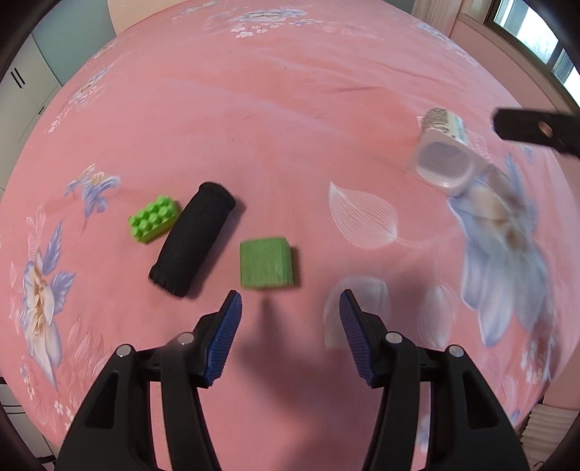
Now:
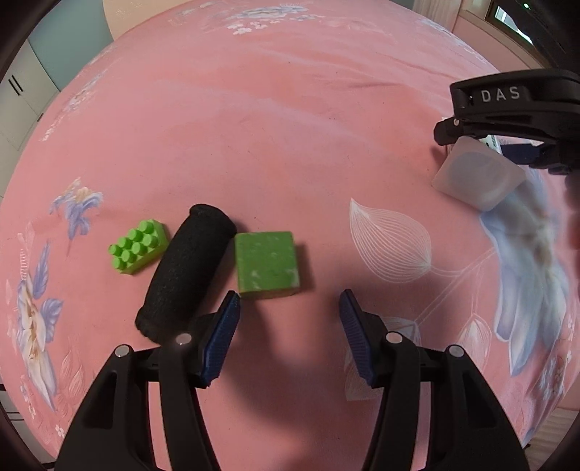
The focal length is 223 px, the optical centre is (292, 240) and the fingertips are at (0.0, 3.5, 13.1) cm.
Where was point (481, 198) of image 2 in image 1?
[449, 183]
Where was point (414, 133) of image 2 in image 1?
[390, 130]
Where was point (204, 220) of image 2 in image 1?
[211, 194]
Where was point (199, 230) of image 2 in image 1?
[206, 203]
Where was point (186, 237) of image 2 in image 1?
[194, 210]
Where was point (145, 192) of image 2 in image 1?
[159, 174]
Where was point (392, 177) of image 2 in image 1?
[367, 165]
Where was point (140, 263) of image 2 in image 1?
[154, 232]
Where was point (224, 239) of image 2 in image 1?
[226, 209]
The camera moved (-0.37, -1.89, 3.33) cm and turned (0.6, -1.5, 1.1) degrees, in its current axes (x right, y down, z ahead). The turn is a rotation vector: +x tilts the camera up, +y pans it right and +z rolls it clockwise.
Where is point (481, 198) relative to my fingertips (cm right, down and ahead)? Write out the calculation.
Same point in image 1: (449, 183)
Lens distortion: too large to triangulate
Estimated depth ~ 12.6 cm
Right of the camera ~ 15.0 cm
Down from the camera ~ -3.4 cm
Offset = (right, down, depth) - fingertips = (15.0, -3.4, 12.6) - (0.0, 3.5, 13.1) = (15.0, -6.9, -0.5) cm
Between the fingers? no
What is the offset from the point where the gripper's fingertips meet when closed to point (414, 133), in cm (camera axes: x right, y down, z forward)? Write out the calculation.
Same point in image 1: (390, 130)
Lens distortion: too large to triangulate
Estimated depth ~ 15.7 cm
Right of the camera ~ 10.7 cm
Down from the camera ~ -9.3 cm
Offset = (right, down, depth) - fingertips = (10.7, -9.3, 15.7) - (0.0, 3.5, 13.1) = (10.7, -12.8, 2.6) cm
Between the fingers? no
